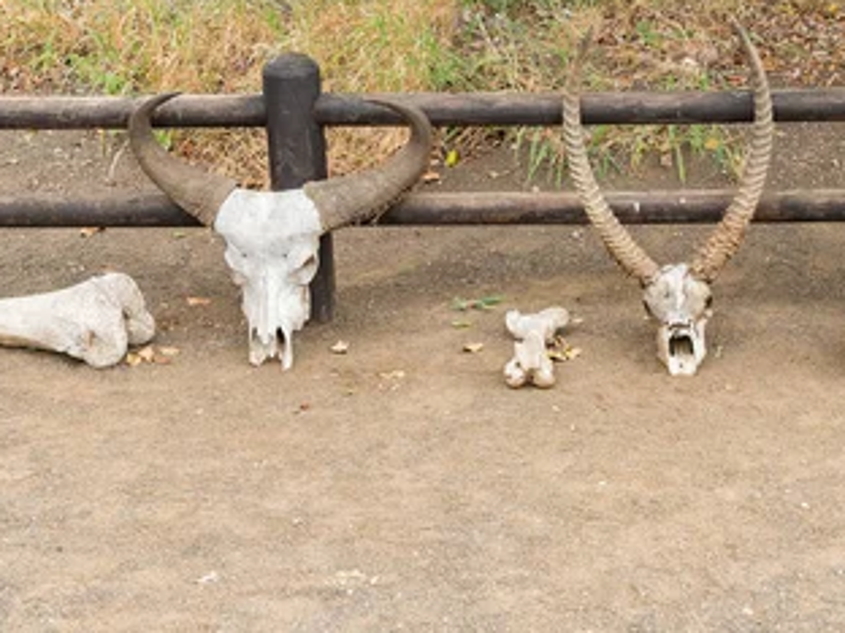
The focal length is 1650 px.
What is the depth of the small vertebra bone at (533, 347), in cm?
479.7
